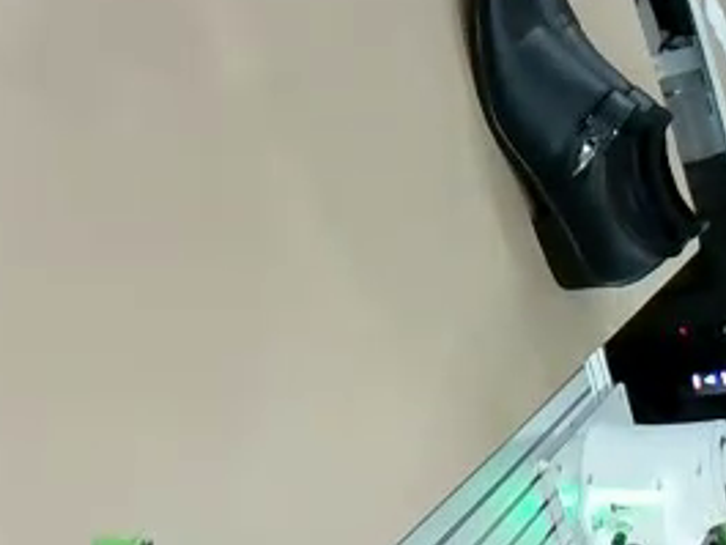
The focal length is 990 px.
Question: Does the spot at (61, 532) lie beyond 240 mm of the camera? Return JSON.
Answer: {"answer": true}

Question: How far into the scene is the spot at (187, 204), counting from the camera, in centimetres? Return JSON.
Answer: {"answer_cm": 45.8}

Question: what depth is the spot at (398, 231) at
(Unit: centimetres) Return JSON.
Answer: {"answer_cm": 60.1}

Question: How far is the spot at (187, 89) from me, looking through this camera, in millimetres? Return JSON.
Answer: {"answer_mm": 471}

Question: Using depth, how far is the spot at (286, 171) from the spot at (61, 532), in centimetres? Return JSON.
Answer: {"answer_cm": 23.4}

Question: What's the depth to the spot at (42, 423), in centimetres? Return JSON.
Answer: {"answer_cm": 36.8}

